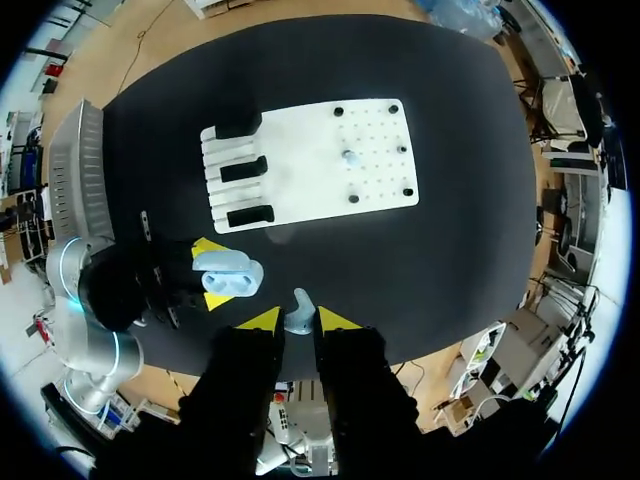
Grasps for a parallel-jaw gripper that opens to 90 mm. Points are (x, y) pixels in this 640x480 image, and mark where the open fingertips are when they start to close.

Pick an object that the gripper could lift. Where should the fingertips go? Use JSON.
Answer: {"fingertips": [[246, 155], [250, 186]]}

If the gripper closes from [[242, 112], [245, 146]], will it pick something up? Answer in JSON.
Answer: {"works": true}

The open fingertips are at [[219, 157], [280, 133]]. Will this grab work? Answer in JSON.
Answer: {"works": false, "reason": "slips"}

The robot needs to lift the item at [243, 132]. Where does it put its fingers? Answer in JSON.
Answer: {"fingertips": [[241, 113], [244, 145]]}

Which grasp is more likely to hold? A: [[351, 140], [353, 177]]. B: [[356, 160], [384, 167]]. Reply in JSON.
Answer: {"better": "A", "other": "finger_hits_object"}

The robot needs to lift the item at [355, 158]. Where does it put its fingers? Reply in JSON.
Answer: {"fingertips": [[335, 165], [359, 152]]}

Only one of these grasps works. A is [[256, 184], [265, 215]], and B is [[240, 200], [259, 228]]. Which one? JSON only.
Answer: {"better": "B", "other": "finger_hits_object"}

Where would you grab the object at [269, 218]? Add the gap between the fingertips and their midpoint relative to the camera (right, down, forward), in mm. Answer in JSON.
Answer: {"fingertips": [[252, 198], [257, 228]], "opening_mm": 42, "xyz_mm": [-70, -26, 278]}

